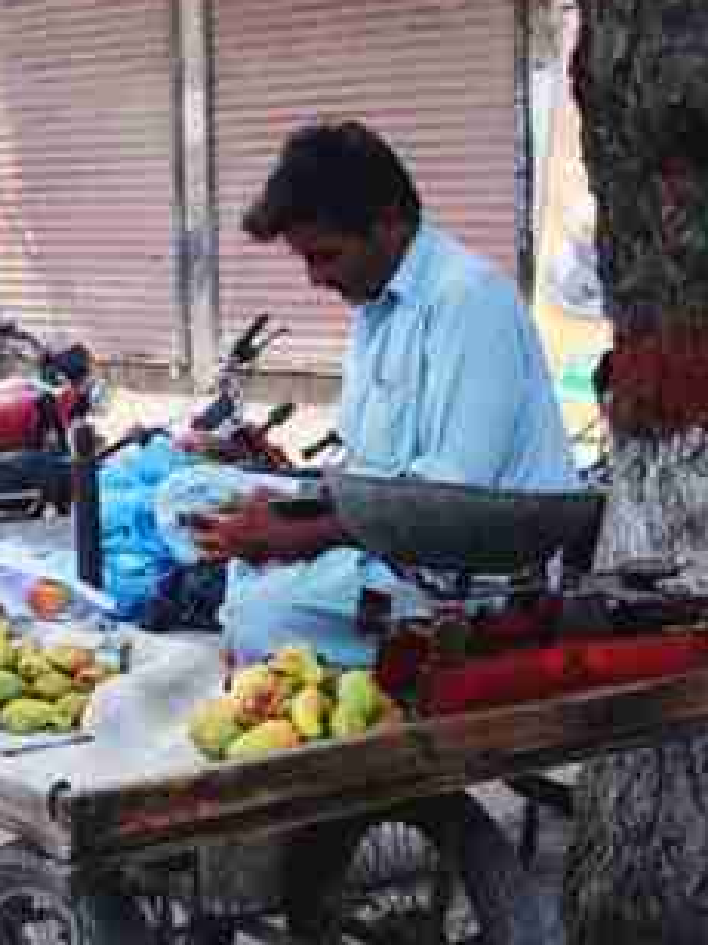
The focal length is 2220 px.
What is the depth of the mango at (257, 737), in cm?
316.6
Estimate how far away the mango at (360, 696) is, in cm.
324.6
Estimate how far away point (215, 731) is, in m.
3.226
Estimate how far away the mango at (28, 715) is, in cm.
348.7
